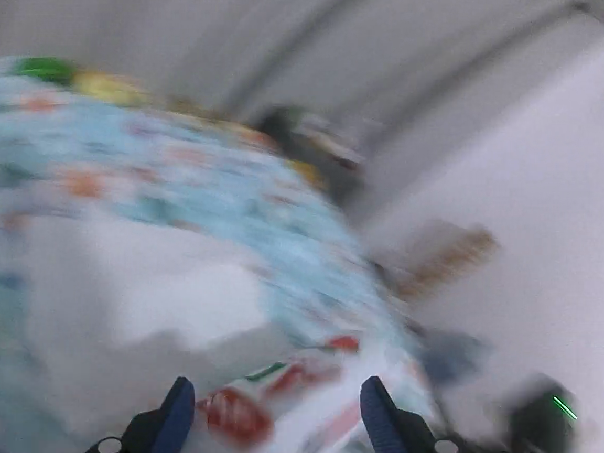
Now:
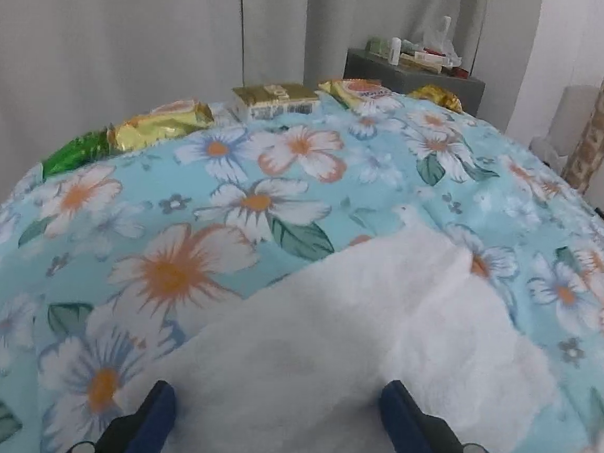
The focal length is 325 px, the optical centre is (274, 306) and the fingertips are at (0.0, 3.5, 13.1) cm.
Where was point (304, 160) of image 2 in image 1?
[186, 165]
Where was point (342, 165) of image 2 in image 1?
[206, 181]
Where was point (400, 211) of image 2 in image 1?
[223, 221]
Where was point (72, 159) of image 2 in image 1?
[46, 72]
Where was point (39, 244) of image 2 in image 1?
[2, 120]
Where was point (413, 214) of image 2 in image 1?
[230, 228]
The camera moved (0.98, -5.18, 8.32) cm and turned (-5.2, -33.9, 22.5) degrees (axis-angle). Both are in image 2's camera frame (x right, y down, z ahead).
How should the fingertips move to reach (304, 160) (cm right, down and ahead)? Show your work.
In image 1: (186, 165)
Lens distortion: too large to triangulate
Depth ≈ 19.7 cm
Right of the camera ≈ 2.0 cm
Down from the camera ≈ -9.6 cm
From the fingertips = (right, down, depth) - fingertips = (2.0, -9.6, 19.7) - (0.0, 3.5, 13.1) = (2.0, -13.1, 6.6) cm
Is that point where the fingertips would close? no
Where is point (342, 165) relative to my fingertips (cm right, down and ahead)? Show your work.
In image 1: (206, 181)
Lens distortion: too large to triangulate
Depth ≈ 19.4 cm
Right of the camera ≈ 4.5 cm
Down from the camera ≈ -9.1 cm
From the fingertips = (right, down, depth) - fingertips = (4.5, -9.1, 19.4) - (0.0, 3.5, 13.1) = (4.5, -12.6, 6.3) cm
Is that point where the fingertips would close? no
